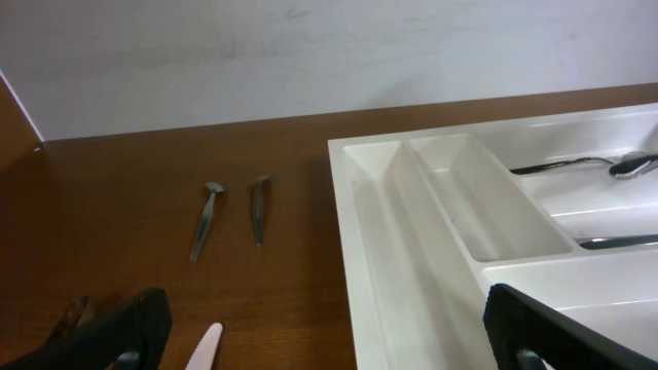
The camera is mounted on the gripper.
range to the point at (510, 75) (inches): 23.1
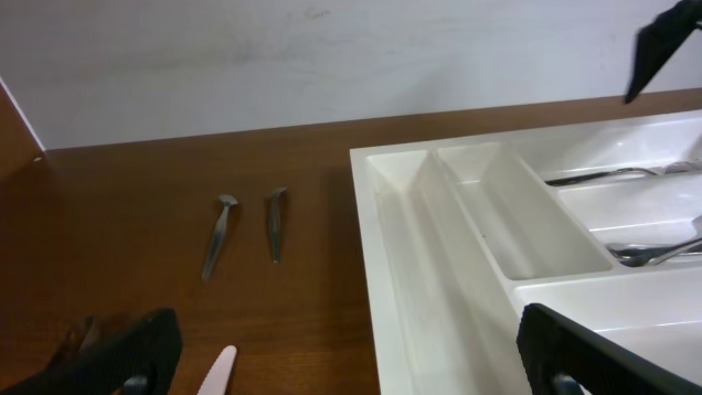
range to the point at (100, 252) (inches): 15.1
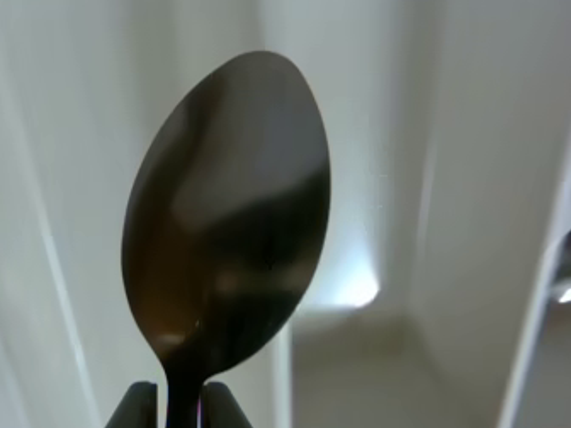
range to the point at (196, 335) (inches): 3.5
